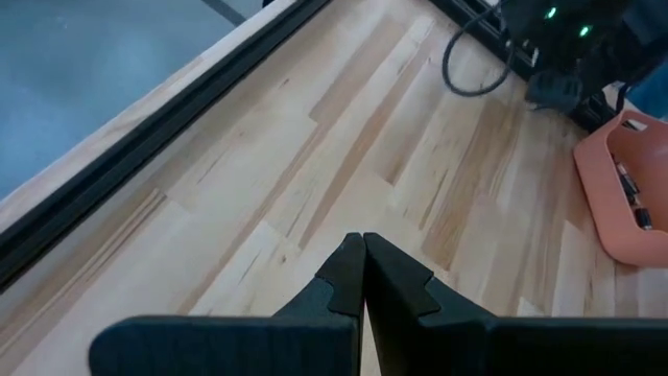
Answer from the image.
**what depth is point column 134, row 46 at
A rough figure will do. Say it as you would aloud.**
One hundred twenty-five centimetres

**what depth is point column 30, row 228 at
A rough figure will do. Say it as you would aloud.**
Twenty centimetres

**what depth is point column 442, row 214 at
A rough figure will do. Say it as you would aloud.**
Thirty-six centimetres

